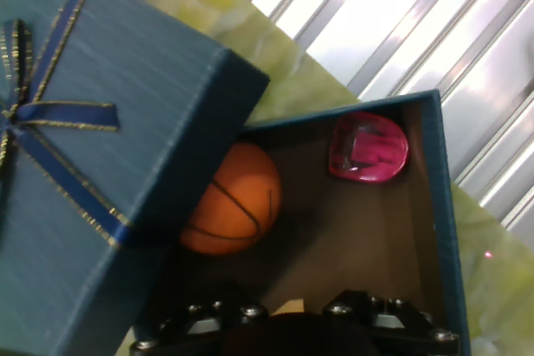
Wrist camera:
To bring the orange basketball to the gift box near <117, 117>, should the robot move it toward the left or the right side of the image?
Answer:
left
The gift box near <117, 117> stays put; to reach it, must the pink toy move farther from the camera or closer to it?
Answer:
closer
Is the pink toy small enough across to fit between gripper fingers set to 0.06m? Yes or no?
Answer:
yes
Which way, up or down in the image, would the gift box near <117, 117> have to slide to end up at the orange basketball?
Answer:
down
